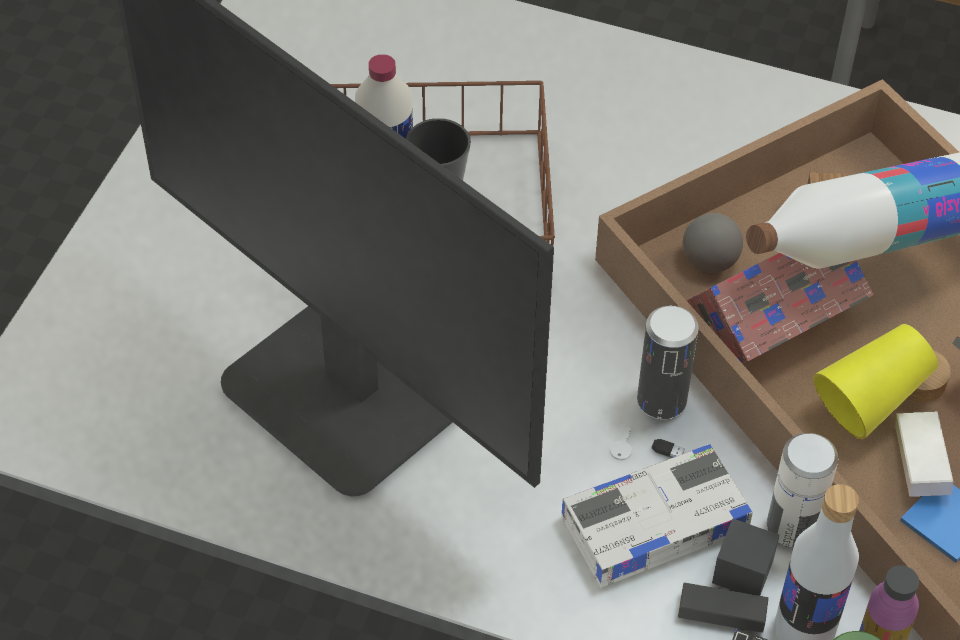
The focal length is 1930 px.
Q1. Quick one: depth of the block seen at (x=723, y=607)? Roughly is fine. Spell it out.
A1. Six feet.

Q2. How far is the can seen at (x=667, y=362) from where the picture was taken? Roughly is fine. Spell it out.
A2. Six feet.

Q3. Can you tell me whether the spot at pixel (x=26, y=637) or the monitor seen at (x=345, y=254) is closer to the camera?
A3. The monitor seen at (x=345, y=254).

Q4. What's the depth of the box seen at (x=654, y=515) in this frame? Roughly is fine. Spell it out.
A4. Six feet.

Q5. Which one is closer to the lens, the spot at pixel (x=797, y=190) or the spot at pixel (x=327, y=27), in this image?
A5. The spot at pixel (x=797, y=190).

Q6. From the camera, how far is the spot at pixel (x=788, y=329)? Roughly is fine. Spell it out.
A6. Seven feet.

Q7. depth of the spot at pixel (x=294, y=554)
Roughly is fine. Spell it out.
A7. Six feet.

